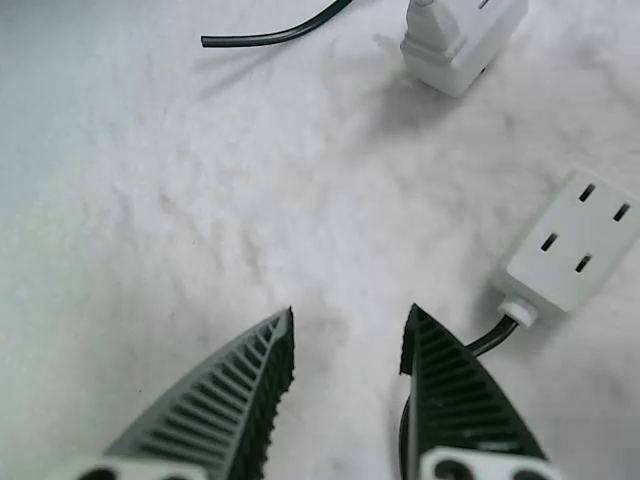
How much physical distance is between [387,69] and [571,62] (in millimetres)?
75

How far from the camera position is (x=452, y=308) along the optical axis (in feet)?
0.54

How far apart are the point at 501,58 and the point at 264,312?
0.14 m

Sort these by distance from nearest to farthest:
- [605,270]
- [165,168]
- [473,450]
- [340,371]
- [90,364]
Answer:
[473,450], [605,270], [340,371], [90,364], [165,168]

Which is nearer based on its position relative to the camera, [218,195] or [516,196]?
[516,196]

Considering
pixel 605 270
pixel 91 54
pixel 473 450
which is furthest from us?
pixel 91 54

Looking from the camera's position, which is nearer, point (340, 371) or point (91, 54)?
point (340, 371)

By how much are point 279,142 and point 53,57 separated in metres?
0.15

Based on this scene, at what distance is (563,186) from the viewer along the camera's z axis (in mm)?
152

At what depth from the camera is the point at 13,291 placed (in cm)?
21.3

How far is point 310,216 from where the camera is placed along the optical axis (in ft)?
0.62

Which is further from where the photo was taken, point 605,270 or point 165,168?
point 165,168

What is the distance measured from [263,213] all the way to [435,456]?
13.9 cm

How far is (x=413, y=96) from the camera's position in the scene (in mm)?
196

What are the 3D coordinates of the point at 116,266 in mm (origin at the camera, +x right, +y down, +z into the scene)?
(-93, 12, 204)

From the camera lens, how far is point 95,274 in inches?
8.09

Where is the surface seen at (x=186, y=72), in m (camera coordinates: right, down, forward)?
(-0.069, -0.086, 0.230)

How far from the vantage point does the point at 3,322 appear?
8.24 inches

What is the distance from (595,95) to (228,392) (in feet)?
0.57

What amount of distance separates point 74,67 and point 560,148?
0.25 m

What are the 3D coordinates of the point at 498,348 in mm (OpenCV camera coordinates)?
(61, 37, 158)

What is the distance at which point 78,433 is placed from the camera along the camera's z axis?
184 mm

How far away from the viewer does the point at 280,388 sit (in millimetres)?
113
